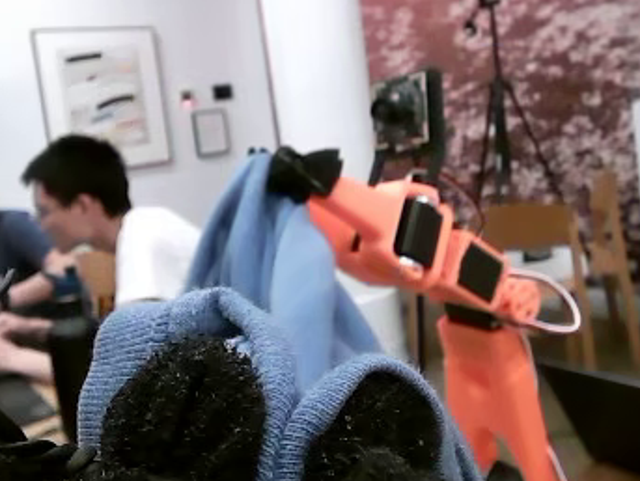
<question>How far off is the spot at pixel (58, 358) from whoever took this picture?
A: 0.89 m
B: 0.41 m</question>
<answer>A: 0.89 m</answer>
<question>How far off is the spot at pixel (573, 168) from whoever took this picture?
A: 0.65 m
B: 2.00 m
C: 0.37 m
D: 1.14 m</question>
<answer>B: 2.00 m</answer>
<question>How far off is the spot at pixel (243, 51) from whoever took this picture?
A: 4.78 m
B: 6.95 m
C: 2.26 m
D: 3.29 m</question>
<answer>D: 3.29 m</answer>
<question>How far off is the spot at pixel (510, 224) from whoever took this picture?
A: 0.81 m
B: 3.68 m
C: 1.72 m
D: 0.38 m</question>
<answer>C: 1.72 m</answer>
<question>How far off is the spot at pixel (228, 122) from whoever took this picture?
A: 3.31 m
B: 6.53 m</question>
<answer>A: 3.31 m</answer>
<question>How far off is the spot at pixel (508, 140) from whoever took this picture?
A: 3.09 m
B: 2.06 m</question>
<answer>B: 2.06 m</answer>
